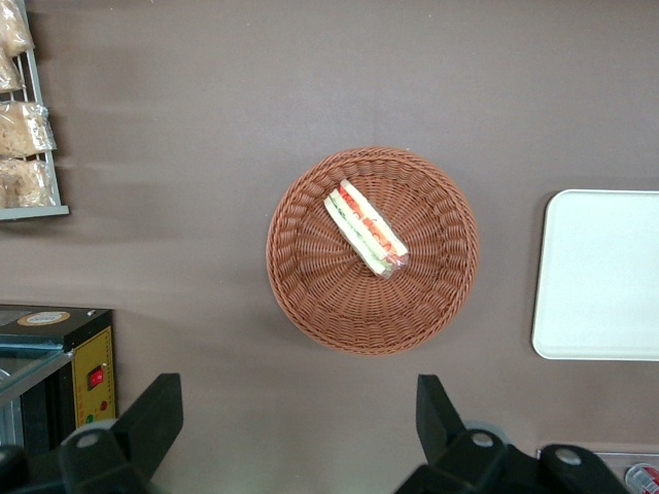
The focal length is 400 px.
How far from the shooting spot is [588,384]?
2.108 feet

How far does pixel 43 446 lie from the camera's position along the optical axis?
508 millimetres

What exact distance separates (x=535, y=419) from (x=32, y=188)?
83.8 cm

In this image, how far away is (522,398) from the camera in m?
0.646

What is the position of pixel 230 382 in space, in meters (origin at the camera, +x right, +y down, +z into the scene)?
(-0.165, 0.210, 0.643)

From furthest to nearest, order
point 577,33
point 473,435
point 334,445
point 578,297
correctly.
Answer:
point 334,445 → point 578,297 → point 577,33 → point 473,435

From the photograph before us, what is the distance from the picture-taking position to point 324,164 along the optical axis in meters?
0.528

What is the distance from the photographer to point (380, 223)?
496mm

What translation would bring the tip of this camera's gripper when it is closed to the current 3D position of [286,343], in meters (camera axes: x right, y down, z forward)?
(-0.060, 0.091, 0.468)

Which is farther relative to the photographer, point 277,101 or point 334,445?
point 334,445

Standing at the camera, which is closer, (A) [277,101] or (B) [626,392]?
(A) [277,101]

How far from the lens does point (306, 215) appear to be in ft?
1.915

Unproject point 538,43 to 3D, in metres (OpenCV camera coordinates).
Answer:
(0.288, -0.292, 0.555)

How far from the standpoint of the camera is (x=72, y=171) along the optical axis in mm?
586

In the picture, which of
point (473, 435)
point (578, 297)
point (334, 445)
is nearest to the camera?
point (473, 435)

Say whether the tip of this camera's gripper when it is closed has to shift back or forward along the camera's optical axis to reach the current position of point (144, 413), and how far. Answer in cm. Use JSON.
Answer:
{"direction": "back", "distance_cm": 4.4}

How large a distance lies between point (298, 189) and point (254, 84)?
17.0 cm

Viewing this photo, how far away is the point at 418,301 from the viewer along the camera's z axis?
0.602 m

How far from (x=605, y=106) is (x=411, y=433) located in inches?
22.82

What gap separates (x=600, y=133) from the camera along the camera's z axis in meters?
0.576

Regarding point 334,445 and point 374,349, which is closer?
point 374,349

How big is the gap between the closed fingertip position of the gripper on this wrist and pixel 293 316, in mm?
409

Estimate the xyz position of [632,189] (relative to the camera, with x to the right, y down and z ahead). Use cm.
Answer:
(44.6, -9.3, 58.9)

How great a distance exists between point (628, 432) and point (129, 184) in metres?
0.887

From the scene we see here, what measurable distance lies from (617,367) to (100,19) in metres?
0.936

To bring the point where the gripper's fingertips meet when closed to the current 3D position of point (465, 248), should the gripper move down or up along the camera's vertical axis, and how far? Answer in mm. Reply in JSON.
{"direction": "up", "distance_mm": 58}

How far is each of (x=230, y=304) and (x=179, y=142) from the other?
252mm
